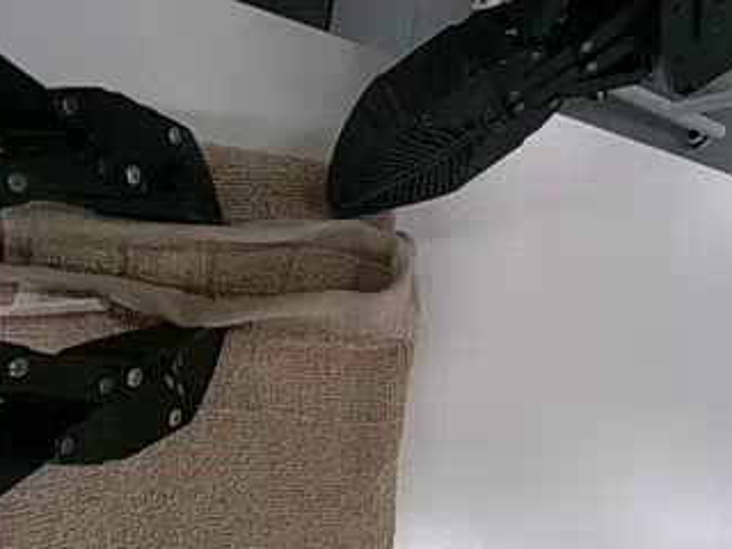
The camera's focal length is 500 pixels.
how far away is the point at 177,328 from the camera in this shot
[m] 0.179
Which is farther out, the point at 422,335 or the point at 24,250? point at 422,335
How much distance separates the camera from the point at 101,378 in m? 0.132
